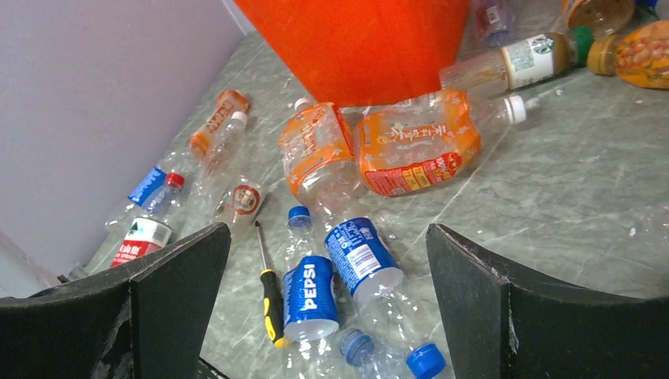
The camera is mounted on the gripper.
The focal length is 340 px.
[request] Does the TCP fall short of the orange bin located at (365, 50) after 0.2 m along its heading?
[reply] yep
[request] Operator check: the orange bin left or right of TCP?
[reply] right
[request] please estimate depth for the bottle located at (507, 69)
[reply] approx. 0.410 m
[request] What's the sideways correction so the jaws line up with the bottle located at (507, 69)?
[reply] right by 0.206 m
